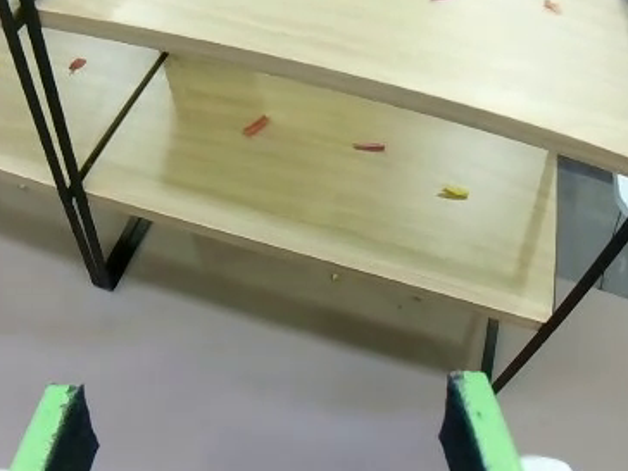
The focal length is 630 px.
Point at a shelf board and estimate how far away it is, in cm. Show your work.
Location: (288, 188)
Endpoints: (125, 121), (555, 243)
Span in the image = √((555 - 125)² + (243 - 121)²) = 447 px
Physical span ≈ 39.4 cm
Distance from the camera = focal length × physical span / span in the image = 630 × 39.4 / 447 = 55.5 cm
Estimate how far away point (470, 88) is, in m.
0.328
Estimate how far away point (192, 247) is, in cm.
67.0
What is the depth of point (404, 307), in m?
0.632
